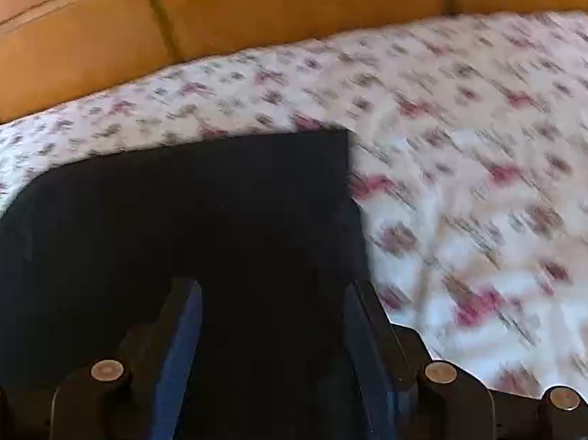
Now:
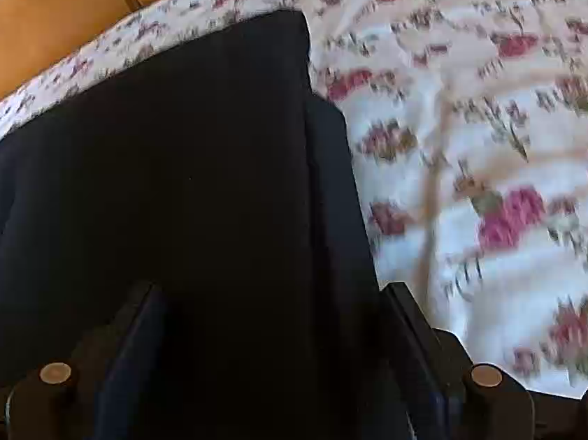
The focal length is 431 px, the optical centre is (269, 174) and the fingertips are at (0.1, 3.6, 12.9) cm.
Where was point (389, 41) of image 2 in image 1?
[406, 155]
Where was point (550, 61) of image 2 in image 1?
[527, 190]
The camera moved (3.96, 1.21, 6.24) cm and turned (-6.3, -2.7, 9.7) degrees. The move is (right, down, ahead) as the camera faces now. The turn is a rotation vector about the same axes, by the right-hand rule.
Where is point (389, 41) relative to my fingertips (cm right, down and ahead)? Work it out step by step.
Same point in image 1: (406, 155)
Lens distortion: too large to triangulate
Depth by eye ≈ 24.1 cm
Right of the camera ≈ 7.2 cm
Down from the camera ≈ -7.9 cm
From the fingertips = (right, down, depth) - fingertips = (7.2, -7.9, 24.1) - (0.1, 3.6, 12.9) = (7.1, -11.5, 11.2) cm
Would closing now pinch that exact spot? no
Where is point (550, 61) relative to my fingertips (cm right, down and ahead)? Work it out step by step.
Same point in image 1: (527, 190)
Lens distortion: too large to triangulate
Depth by eye ≈ 18.2 cm
Right of the camera ≈ 14.5 cm
Down from the camera ≈ -5.9 cm
From the fingertips = (right, down, depth) - fingertips = (14.5, -5.9, 18.2) - (0.1, 3.6, 12.9) = (14.4, -9.5, 5.3) cm
Would closing now pinch that exact spot? no
